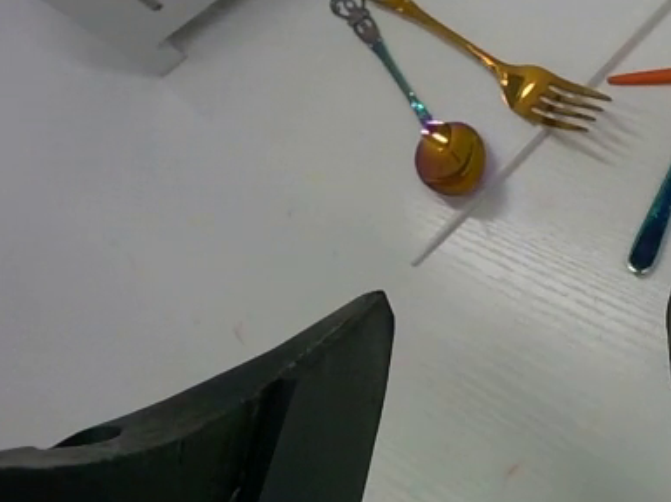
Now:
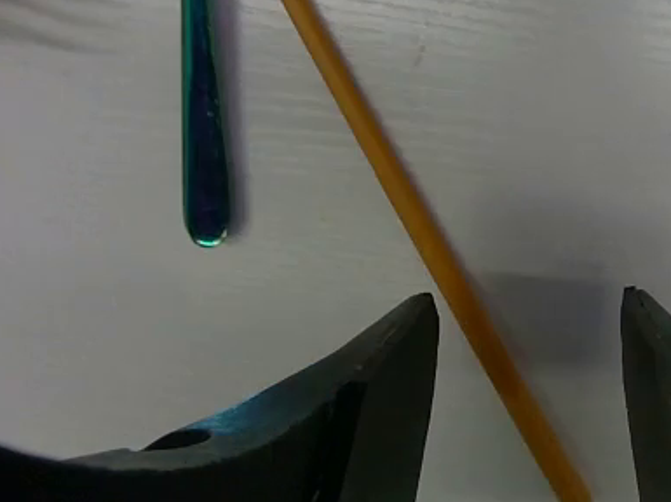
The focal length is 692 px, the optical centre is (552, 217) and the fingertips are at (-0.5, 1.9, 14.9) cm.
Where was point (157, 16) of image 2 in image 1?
[654, 160]
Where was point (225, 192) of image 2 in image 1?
[657, 246]
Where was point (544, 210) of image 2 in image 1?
out of view
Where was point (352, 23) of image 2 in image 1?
out of view
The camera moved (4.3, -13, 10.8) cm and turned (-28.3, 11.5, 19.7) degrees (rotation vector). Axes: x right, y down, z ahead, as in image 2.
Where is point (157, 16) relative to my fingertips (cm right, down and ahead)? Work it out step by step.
Same point in image 1: (654, 160)
Lens distortion: small
With the camera's turn undone = (654, 160) rotated by (28.3, -11.5, -19.7) degrees = (423, -238)
Parallax in x = 423 - 157 = 266 px
Pixels from centre = 423 - 552 = -129 px
Depth = (focal length * move right - pixels from centre * move ahead) / parallax = (692 * 4.3 - (-129) * 10.8) / 266 = (2975.6 - (-1393.2)) / 266 = 4368.8 / 266 = 16.4 cm
Right of the camera = (x - centre x) * depth / focal length = (157 - 552) * 16.4 / 692 = -9.4 cm
Down from the camera = (y - centre y) * depth / focal length = (16 - 217) * 16.4 / 692 = -4.8 cm
Offset = (right, down, depth) - fingertips = (-9.4, -4.8, 16.4) - (-0.5, 1.9, 14.9) = (-8.9, -6.7, 1.5) cm
Would the fingertips close on that exact spot? no
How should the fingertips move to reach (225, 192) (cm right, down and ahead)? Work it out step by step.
Same point in image 1: (657, 246)
Lens distortion: small
With the camera's turn undone = (657, 246) rotated by (28.3, -11.5, -19.7) degrees = (461, -129)
Parallax in y = -129 - 192 = -321 px
Pixels from centre = -129 - 217 = -346 px
Depth = (focal length * move down - pixels from centre * move ahead) / parallax = (692 * (-13) - (-346) * 10.8) / (-321) = (-8996 - (-3736.8)) / (-321) = -5259.2 / (-321) = 16.4 cm
Right of the camera = (x - centre x) * depth / focal length = (225 - 552) * 16.4 / 692 = -7.7 cm
Down from the camera = (y - centre y) * depth / focal length = (192 - 217) * 16.4 / 692 = -0.6 cm
Offset = (right, down, depth) - fingertips = (-7.7, -0.6, 16.4) - (-0.5, 1.9, 14.9) = (-7.2, -2.5, 1.5) cm
Would the fingertips close on that exact spot? no
